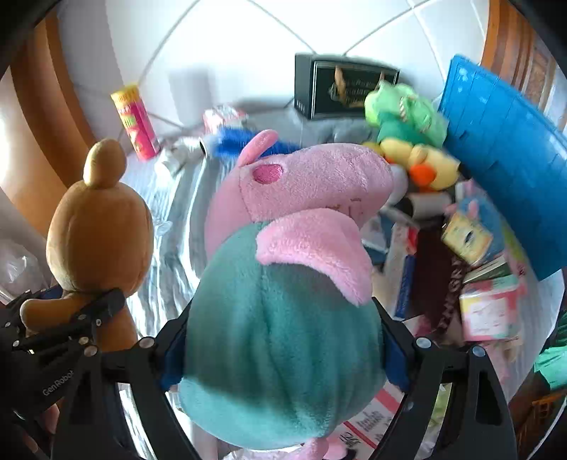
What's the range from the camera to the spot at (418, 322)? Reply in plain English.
From the lens, the spot at (418, 322) is about 226 millimetres away.
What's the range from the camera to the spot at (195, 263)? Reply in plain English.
From the lens, the spot at (195, 263) is about 294 millimetres away.
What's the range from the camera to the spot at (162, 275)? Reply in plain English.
From the lens, the spot at (162, 275) is about 284 millimetres away.
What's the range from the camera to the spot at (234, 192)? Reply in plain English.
From the lens, the spot at (234, 192) is about 110 millimetres away.
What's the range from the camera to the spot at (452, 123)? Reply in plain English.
From the lens, the spot at (452, 123) is about 389 millimetres away.
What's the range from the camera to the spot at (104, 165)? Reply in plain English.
From the lens, the spot at (104, 165) is about 98 millimetres away.
